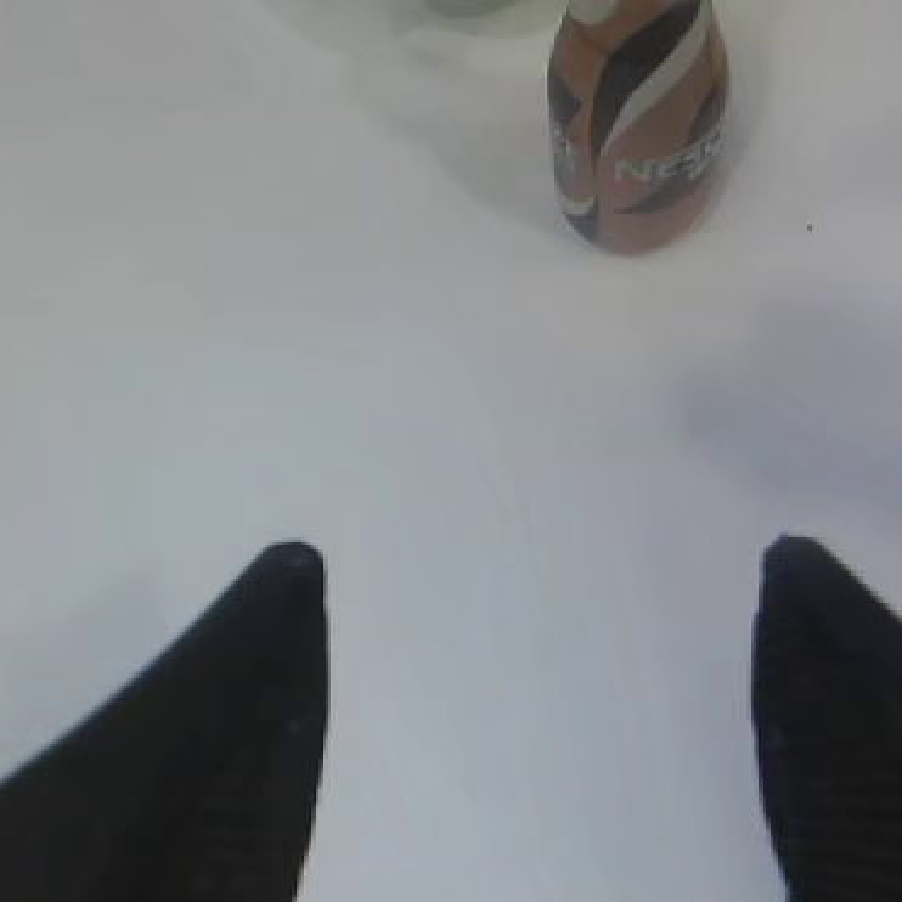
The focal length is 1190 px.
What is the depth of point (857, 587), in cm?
10.4
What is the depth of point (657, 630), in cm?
37.7
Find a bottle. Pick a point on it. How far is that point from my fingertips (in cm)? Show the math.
Where the fingertips would meet: at (539, 625), depth ~ 12.0 cm
Bottle: at (638, 69), depth ~ 33.5 cm
Ahead = object depth - fingertip depth = 33.5 - 12.0 = 21.5 cm
Right of the fingertips ~ 3.2 cm
Down from the fingertips ~ -9.9 cm
Distance = sqrt(ahead**2 + right**2 + down**2) = sqrt(21.5**2 + 3.2**2 + (-9.9)**2) = 23.9 cm
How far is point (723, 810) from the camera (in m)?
0.356
